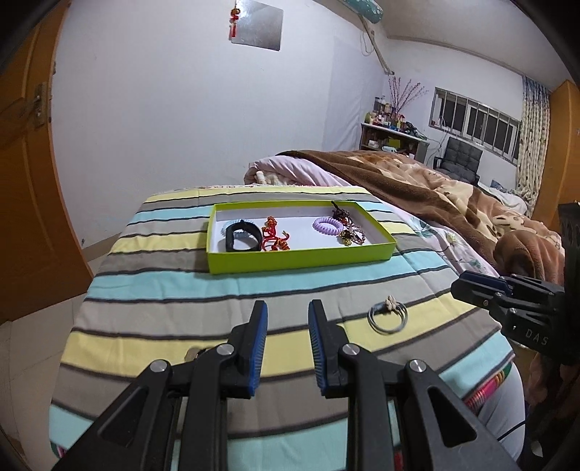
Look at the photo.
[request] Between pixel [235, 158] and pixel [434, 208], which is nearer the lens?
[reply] pixel [434, 208]
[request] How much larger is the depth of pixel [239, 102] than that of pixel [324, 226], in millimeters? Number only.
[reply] 813
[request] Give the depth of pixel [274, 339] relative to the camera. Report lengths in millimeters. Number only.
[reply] 211
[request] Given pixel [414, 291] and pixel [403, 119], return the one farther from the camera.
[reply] pixel [403, 119]
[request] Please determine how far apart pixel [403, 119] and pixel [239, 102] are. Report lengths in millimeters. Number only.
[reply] 2001
